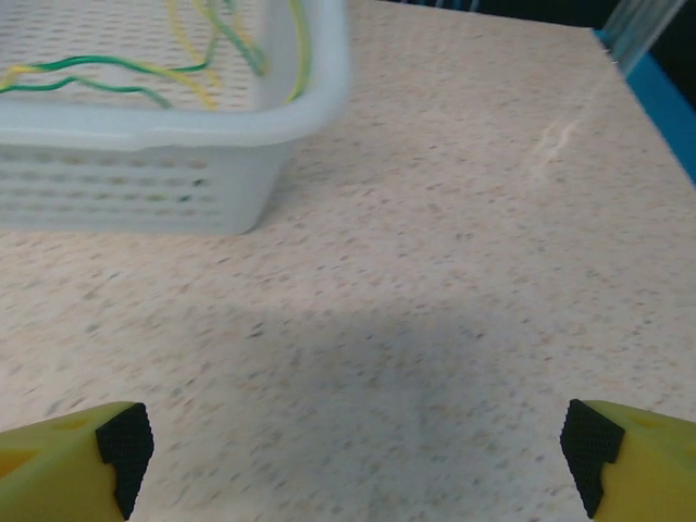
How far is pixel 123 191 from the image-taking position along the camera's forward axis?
0.591 ft

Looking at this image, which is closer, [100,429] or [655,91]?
[100,429]

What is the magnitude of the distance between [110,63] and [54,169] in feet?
0.54

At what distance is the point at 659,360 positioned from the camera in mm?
226

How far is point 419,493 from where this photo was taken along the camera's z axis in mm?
174

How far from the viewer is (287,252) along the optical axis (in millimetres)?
229

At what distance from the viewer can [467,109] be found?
32.6 centimetres

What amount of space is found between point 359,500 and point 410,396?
0.05 meters

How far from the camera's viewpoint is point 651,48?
1.428 ft

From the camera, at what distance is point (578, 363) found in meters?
0.22

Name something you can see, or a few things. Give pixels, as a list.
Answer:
- yellow-green cables [132,65]

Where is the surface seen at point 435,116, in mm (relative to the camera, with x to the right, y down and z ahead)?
(64, -110, 315)

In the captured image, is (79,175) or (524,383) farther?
(524,383)

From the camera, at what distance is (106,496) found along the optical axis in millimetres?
79

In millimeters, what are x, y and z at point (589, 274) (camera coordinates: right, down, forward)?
(143, 5, 252)

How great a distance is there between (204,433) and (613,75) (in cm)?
44.5

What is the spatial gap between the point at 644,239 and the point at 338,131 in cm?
21.4

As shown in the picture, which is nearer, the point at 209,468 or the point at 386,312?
the point at 209,468
